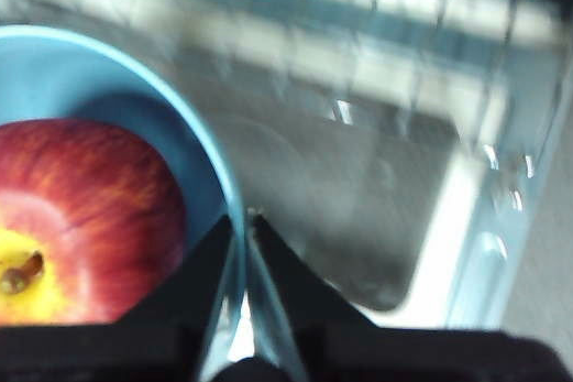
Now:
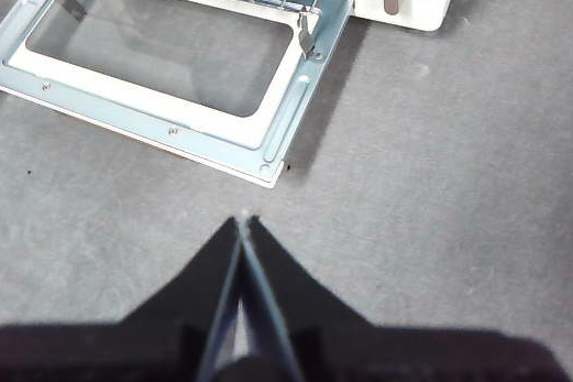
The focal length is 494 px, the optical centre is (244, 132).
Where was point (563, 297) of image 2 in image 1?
out of view
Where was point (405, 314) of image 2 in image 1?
out of view
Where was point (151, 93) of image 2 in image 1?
hidden
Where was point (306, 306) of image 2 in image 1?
on the gripper
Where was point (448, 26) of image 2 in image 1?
out of view
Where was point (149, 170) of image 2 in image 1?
hidden
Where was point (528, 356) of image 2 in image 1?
on the gripper
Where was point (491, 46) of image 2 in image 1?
out of view
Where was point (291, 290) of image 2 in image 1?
on the gripper
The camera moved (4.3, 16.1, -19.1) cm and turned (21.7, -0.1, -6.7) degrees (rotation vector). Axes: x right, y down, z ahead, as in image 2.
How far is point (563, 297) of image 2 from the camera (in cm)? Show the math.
In image 1: out of view, so can't triangulate
Depth ≈ 30.7 cm
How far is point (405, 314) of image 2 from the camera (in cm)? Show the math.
In image 1: out of view, so can't triangulate
Depth ≈ 32.1 cm
